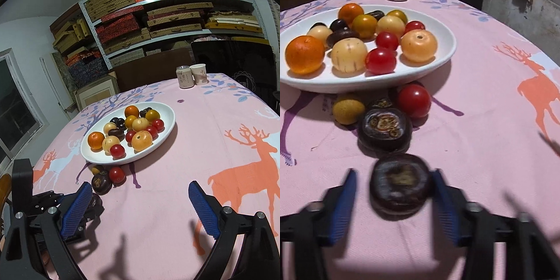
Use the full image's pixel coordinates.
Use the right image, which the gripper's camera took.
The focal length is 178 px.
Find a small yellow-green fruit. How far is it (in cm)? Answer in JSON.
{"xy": [348, 111], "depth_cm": 13.9}
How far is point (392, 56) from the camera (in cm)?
16.6
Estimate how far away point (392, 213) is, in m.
0.10
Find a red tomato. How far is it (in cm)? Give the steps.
Location: (413, 100)
Edges: (402, 88), (427, 114)
Apparent span = sqrt((427 - 402)**2 + (114 - 88)**2) = 36 px
True span ~ 3.1 cm
Distance = focal length * true span / apparent span = 178 * 3.1 / 36 = 15.3 cm
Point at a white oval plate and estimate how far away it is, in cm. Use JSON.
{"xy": [425, 69], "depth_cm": 14.7}
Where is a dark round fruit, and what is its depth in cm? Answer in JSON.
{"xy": [384, 127], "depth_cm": 13.0}
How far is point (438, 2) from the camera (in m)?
0.44
